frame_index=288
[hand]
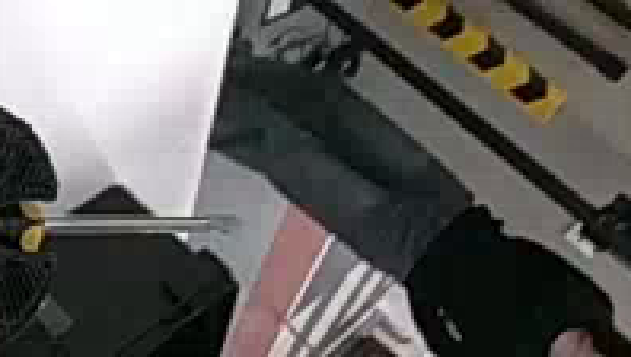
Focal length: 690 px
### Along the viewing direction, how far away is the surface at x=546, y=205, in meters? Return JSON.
{"value_m": 2.57}

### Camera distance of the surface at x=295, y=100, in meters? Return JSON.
{"value_m": 2.02}

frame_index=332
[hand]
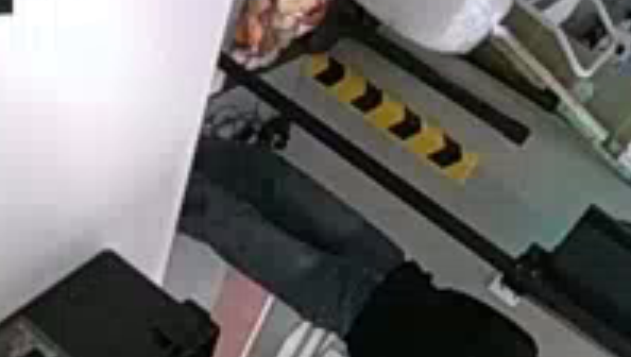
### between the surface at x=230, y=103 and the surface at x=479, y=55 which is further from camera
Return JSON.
{"value": "surface at x=479, y=55"}

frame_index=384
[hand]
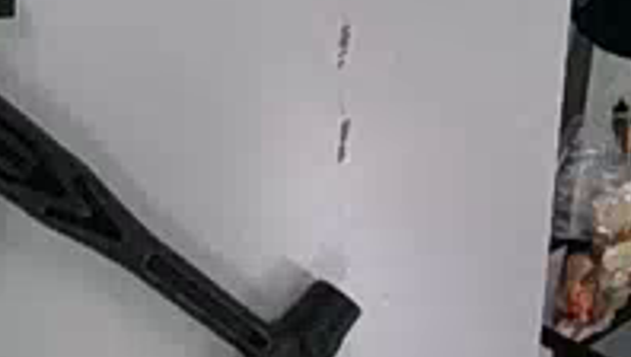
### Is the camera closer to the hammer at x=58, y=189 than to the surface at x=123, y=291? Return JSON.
{"value": true}

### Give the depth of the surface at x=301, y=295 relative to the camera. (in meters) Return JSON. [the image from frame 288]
{"value_m": 5.25}

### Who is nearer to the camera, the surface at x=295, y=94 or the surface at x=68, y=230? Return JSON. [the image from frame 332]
{"value": "surface at x=68, y=230"}

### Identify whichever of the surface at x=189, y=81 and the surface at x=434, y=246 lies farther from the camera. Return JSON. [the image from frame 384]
{"value": "surface at x=434, y=246"}

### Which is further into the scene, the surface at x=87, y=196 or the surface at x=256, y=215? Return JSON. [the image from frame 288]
{"value": "surface at x=256, y=215"}

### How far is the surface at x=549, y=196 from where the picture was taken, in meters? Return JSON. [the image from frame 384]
{"value_m": 0.37}

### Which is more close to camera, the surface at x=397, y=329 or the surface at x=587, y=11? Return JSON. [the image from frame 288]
{"value": "surface at x=587, y=11"}

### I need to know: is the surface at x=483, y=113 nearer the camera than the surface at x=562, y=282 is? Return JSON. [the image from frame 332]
{"value": false}

